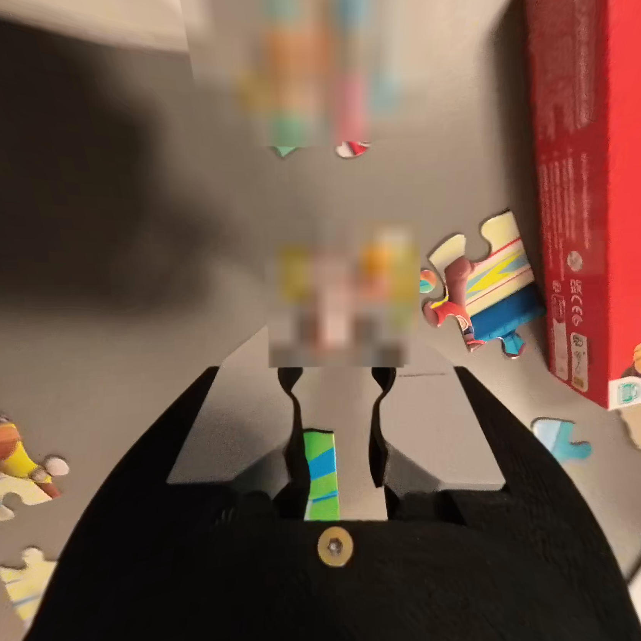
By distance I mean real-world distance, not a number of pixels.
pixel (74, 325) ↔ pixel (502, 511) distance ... 19.9 centimeters
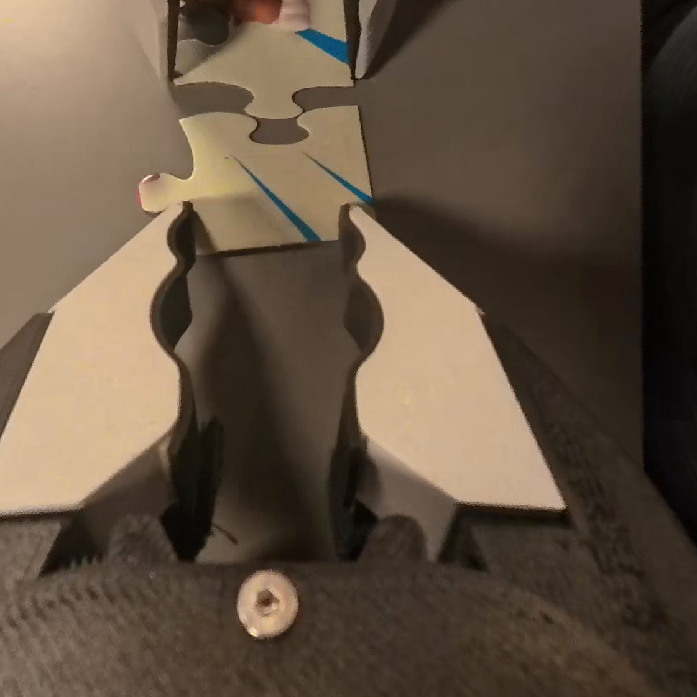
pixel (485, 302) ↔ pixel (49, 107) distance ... 14.9 centimeters
